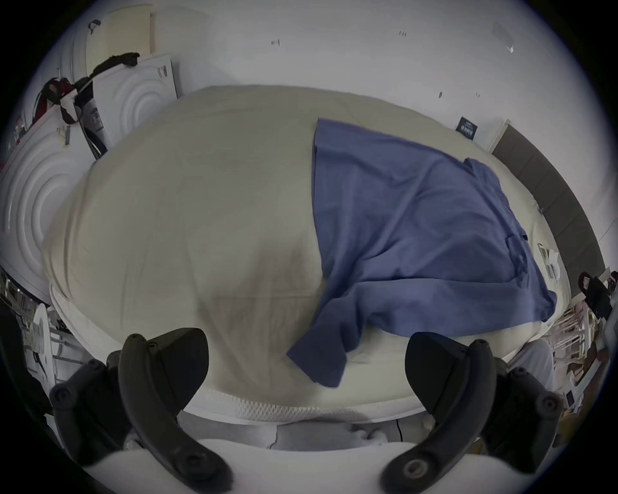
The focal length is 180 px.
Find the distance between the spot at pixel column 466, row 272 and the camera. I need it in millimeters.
around 185 millimeters
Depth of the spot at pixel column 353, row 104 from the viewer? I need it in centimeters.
around 52 centimeters
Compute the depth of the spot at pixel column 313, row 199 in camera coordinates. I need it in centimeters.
around 22 centimeters
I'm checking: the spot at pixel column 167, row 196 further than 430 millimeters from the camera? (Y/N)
N
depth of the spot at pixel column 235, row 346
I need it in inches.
around 5 inches
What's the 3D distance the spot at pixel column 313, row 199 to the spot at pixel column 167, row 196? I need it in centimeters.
around 21 centimeters
